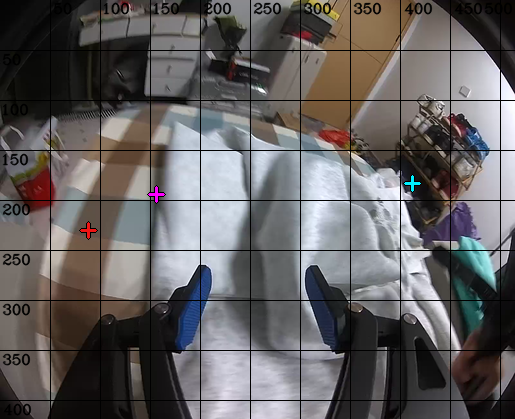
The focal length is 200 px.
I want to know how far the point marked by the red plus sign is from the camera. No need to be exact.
Roughly 16 cm

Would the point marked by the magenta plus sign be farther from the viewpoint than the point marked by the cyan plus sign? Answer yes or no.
No

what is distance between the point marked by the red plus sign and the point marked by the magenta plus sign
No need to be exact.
Roughly 10 cm

